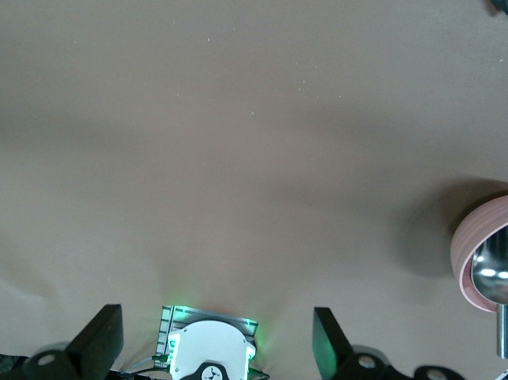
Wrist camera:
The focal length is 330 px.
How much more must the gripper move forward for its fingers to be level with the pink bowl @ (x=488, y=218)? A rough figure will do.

roughly 27 cm

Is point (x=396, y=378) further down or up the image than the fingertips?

down

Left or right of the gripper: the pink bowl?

right

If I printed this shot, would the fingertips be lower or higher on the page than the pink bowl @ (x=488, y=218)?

lower

